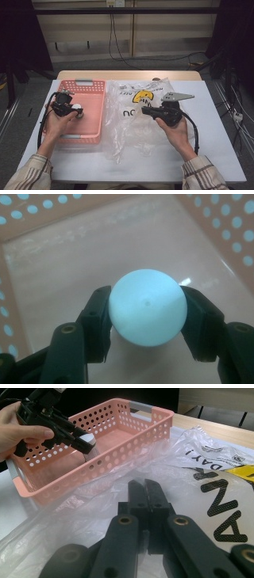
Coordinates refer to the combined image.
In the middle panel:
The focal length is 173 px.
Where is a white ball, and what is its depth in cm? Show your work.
Pixel: (147, 307)
Opposite edges: (108, 308), (186, 308)
Size in the image = 186 − 108 = 78 px
Physical size ≈ 3.5 cm
Depth = focal length × physical size / size in the image = 173 × 3.5 / 78 = 7.8 cm
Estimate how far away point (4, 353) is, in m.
0.059
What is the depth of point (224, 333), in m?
0.065
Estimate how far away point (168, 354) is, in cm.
14.0
